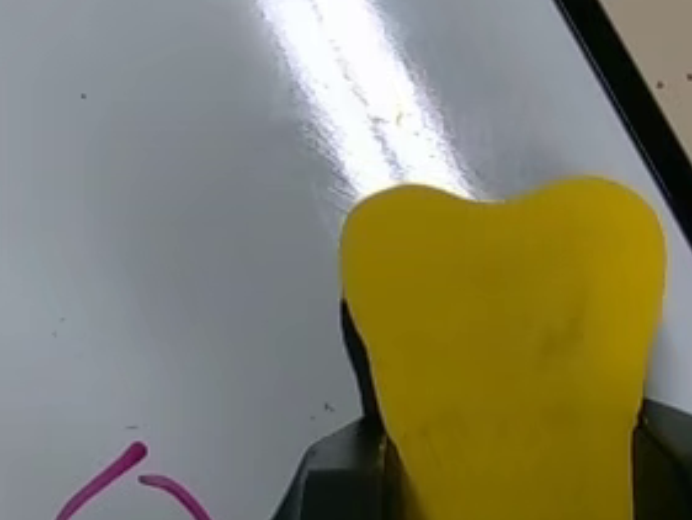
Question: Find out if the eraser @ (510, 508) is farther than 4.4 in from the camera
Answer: No

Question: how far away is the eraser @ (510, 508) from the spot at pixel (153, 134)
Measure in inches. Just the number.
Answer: 2.7

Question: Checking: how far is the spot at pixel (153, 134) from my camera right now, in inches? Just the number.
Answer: 5.1

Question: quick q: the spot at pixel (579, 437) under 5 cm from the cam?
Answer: No

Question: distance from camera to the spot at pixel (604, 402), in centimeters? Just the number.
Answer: 8.9

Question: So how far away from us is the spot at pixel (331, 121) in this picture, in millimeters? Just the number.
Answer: 127

